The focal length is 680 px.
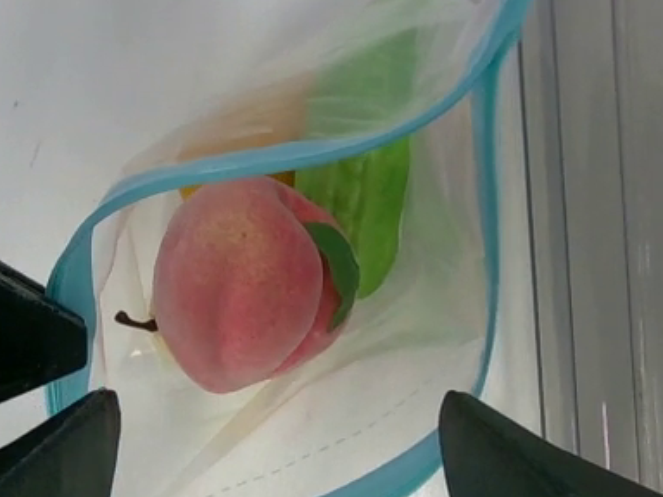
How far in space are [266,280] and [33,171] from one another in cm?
24.0

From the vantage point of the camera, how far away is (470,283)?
1.157 feet

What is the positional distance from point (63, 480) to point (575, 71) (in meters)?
0.319

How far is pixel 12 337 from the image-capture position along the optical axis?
134 millimetres

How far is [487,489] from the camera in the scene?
11.4cm

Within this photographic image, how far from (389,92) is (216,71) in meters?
0.095

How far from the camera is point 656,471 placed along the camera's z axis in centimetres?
33.5

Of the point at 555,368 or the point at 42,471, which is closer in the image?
the point at 42,471

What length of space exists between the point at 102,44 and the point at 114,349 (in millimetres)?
173

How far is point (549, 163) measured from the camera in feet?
1.151

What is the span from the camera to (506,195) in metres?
0.352

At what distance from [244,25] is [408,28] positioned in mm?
87

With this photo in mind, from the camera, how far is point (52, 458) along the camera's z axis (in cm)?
10.2

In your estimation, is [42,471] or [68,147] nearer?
[42,471]

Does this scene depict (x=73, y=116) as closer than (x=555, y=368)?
No

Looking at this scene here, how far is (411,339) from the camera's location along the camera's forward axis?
0.355 metres

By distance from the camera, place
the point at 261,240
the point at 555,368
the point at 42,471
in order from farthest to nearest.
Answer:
the point at 555,368 → the point at 261,240 → the point at 42,471

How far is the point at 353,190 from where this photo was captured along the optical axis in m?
0.327

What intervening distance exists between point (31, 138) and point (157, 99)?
0.080 meters

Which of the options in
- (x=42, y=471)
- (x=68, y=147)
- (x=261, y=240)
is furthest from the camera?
(x=68, y=147)

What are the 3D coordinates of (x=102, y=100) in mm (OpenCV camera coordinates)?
(-129, -83, 384)

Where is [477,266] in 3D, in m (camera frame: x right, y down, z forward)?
(0.074, 0.010, 0.352)

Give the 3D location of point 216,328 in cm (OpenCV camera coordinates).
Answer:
(-3.7, 2.6, 21.3)
